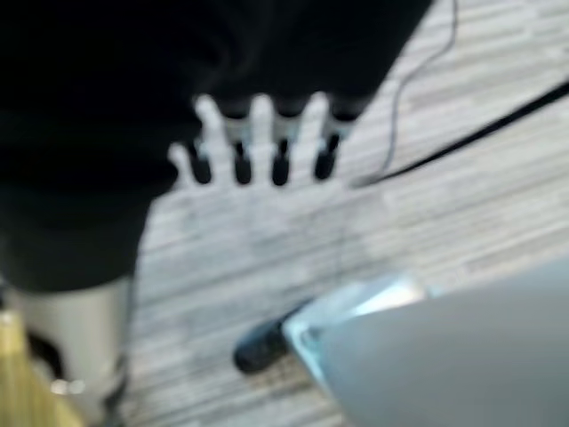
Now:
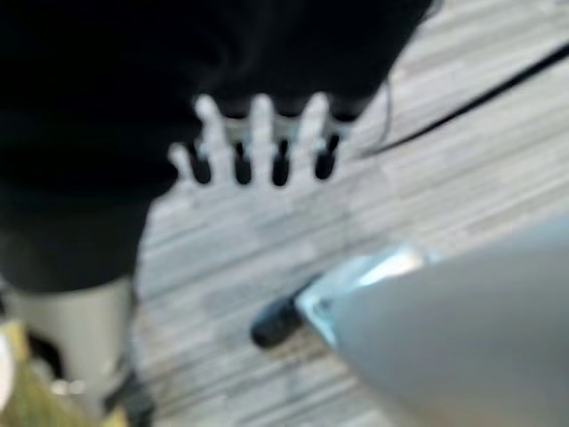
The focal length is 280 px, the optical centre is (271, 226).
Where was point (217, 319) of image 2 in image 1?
[200, 337]
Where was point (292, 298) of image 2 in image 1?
[279, 322]
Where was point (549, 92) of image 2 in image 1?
[555, 134]
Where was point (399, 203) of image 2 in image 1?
[398, 232]
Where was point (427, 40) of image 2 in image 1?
[434, 76]
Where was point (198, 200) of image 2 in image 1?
[195, 211]
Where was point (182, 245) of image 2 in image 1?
[173, 256]
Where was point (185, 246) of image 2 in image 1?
[175, 257]
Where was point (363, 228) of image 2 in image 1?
[360, 254]
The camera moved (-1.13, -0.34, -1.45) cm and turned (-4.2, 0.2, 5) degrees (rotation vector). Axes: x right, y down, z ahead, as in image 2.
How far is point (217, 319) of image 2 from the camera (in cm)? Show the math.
Same point in image 1: (200, 337)
Lens distortion: small
Corrected for the turn = (200, 337) rotated by (4.2, -0.2, -5) degrees = (210, 320)
Parallax in x = 210 - 217 = -7 px, too small to triangulate
Depth ≈ 55.8 cm
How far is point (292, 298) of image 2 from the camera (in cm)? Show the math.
Same point in image 1: (279, 322)
Lens distortion: small
Corrected for the turn = (279, 322) rotated by (4.2, -0.2, -5) degrees = (285, 299)
Parallax in x = 285 - 292 = -7 px, too small to triangulate
Depth ≈ 53.4 cm
